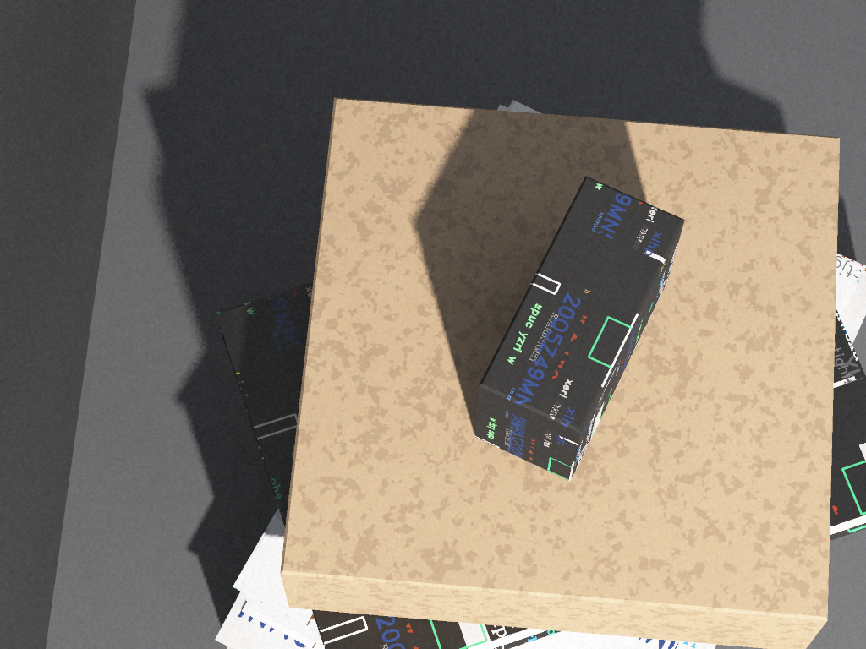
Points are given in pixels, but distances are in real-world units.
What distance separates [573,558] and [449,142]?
13.0cm

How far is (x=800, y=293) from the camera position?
0.63m

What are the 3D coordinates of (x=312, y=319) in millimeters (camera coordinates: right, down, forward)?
(-34, -2, 628)

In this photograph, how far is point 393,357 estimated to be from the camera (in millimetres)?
624

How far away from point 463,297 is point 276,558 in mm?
105

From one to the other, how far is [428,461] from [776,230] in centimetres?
12.3

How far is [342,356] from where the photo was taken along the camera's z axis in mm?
624

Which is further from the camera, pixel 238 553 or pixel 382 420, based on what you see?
pixel 238 553

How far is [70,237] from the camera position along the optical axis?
0.72 meters

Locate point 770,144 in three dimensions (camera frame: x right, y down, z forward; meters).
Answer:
(0.099, -0.053, 0.647)

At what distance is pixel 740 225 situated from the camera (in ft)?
2.09

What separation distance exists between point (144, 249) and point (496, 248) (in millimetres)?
186

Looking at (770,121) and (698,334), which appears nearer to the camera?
(698,334)

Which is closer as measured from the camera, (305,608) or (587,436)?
(587,436)

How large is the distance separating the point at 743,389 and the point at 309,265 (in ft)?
0.68

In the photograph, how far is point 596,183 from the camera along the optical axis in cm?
59.2

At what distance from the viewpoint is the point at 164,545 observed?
741 millimetres

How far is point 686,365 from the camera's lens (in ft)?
2.04

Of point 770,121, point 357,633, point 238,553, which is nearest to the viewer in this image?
point 357,633

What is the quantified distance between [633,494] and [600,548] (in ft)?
0.06

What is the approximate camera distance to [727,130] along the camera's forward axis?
0.65m

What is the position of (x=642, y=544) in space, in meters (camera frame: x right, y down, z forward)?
(0.058, 0.061, 0.605)

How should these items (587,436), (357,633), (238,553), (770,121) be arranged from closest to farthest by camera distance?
(587,436), (357,633), (238,553), (770,121)
